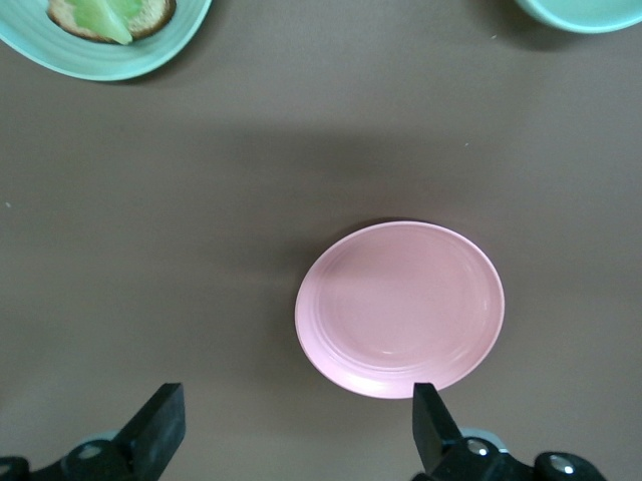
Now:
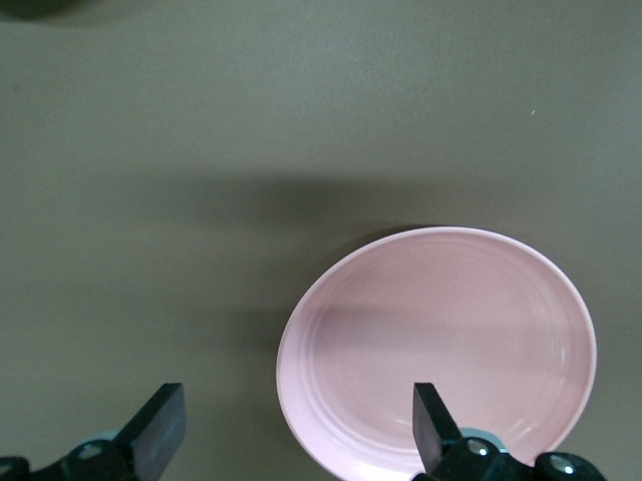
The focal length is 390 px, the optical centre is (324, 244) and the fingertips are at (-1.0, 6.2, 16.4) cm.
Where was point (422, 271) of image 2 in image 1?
[394, 247]
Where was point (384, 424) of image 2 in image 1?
[366, 350]
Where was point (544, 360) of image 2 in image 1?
[474, 307]
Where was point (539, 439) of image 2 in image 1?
[469, 359]
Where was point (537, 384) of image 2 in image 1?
[469, 323]
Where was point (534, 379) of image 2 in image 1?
[467, 319]
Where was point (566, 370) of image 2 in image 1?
[487, 314]
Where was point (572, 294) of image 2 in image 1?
[490, 267]
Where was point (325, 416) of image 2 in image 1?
[326, 343]
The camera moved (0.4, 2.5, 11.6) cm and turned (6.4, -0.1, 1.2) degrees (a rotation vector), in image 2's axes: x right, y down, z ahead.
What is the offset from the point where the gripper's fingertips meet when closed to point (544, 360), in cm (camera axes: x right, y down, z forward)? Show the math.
Match in image 1: (474, 307)
Lens distortion: small
Corrected for the turn = (474, 307) rotated by (-6.4, 0.1, -1.2) degrees = (480, 349)
Shift in x = 480 - 544 = -64 px
Pixels from centre = 480 - 324 = 156 px
Depth = (focal length * move right - pixels from centre * move ahead) / shift = (390 * 0.4 - 156 * 11.6) / (-64) = (156 - 1809.6) / (-64) = -1653.6 / (-64) = 25.8 cm
Right of the camera = (x - centre x) * depth / focal length = (544 - 324) * 25.8 / 390 = 14.6 cm
Down from the camera = (y - centre y) * depth / focal length = (360 - 244) * 25.8 / 390 = 7.7 cm
From the fingertips = (right, down, depth) - fingertips = (14.6, 7.7, 25.8) - (-1.0, 6.2, 16.4) = (15.6, 1.5, 9.4) cm
Between the fingers? no
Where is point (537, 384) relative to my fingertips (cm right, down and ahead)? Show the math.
Match in image 1: (469, 323)
Lens distortion: small
Corrected for the turn = (469, 323) rotated by (-6.4, 0.1, -1.2) degrees = (476, 366)
Shift in x = 476 - 537 = -61 px
Pixels from centre = 476 - 324 = 152 px
Depth = (focal length * move right - pixels from centre * move ahead) / shift = (390 * 0.4 - 152 * 11.6) / (-61) = (156 - 1763.2) / (-61) = -1607.2 / (-61) = 26.3 cm
Right of the camera: about 14.6 cm
Down from the camera: about 9.5 cm
From the fingertips = (right, down, depth) - fingertips = (14.6, 9.5, 26.3) - (-1.0, 6.2, 16.4) = (15.6, 3.3, 9.9) cm
Between the fingers? no
